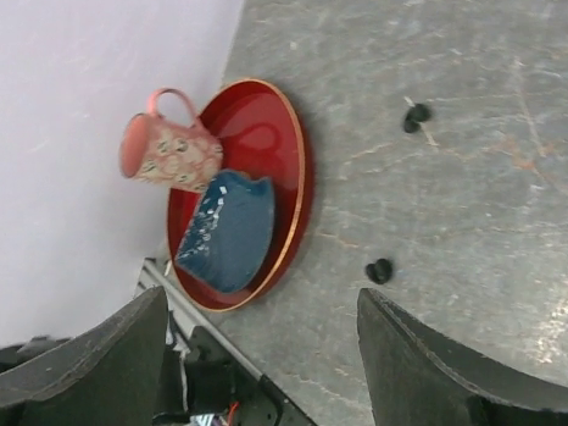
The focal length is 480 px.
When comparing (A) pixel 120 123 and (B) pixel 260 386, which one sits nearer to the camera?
(B) pixel 260 386

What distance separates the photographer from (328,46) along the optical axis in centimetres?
55.2

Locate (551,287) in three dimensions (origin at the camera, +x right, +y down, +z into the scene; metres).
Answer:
(0.188, 0.053, 0.337)

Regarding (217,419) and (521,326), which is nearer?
(521,326)

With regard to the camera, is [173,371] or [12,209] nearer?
[173,371]

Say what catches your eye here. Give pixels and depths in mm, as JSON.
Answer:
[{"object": "red plate", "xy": [300, 200], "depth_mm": 508}]

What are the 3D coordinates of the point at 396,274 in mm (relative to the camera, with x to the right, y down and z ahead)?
(102, 56, 435)

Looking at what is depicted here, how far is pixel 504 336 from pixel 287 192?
0.931ft

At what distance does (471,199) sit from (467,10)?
0.168 m

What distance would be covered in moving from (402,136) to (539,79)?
0.400ft

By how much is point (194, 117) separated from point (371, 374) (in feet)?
1.901

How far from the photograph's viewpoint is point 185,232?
0.719 m

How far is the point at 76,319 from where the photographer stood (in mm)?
775

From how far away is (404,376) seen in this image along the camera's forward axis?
97mm

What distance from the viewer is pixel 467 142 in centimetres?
40.4

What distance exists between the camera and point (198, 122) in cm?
66.4

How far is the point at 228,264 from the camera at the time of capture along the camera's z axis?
60.6 cm

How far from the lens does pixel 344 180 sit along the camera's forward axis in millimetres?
501
